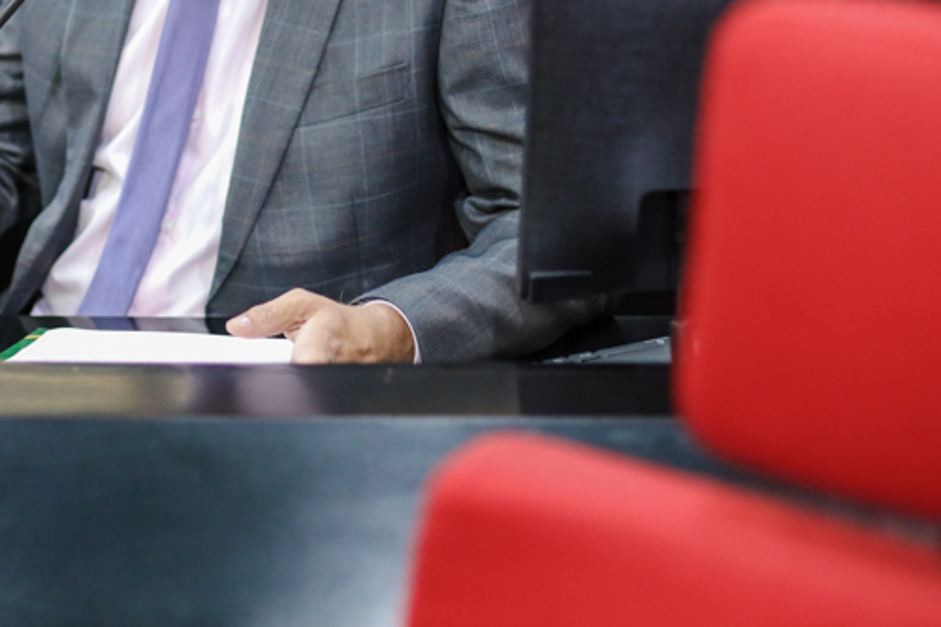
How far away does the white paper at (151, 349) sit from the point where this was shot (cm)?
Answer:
187.4 cm.
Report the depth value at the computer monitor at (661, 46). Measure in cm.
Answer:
162.9 cm.
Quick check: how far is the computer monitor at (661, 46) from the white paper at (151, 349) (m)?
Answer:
0.463 m.
